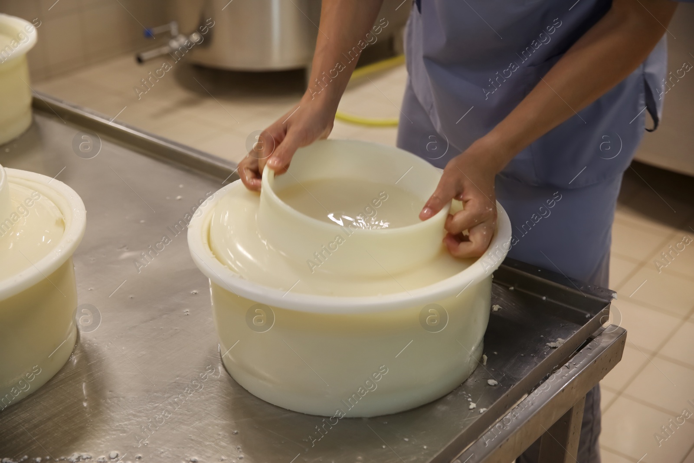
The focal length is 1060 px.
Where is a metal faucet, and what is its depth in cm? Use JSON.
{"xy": [171, 43], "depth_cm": 237.7}
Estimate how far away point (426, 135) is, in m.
1.187
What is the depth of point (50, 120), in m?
1.270
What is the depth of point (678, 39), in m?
1.796
